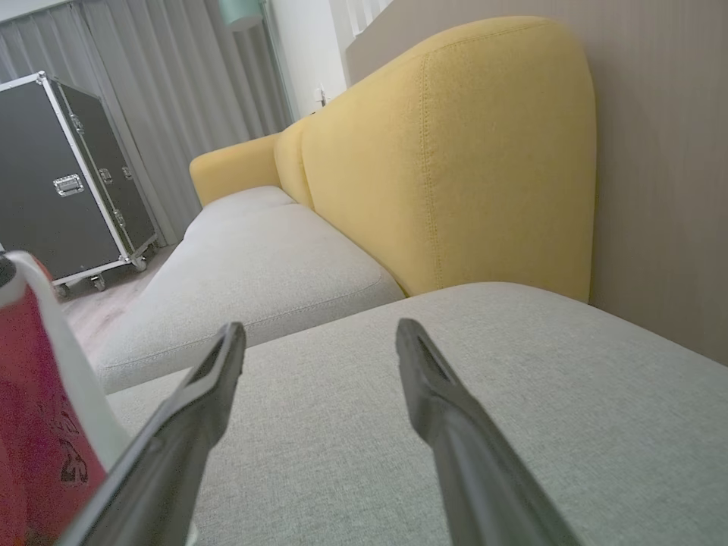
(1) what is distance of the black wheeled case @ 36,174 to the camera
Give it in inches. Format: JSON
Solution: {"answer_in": 80}
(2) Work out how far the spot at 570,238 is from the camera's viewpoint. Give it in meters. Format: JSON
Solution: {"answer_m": 0.66}
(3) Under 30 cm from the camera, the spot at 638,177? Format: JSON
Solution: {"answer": false}
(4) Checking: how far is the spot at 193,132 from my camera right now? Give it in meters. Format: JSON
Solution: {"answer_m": 3.26}
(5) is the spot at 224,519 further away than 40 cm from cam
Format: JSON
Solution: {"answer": false}
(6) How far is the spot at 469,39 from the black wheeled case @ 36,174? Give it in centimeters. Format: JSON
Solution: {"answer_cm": 259}
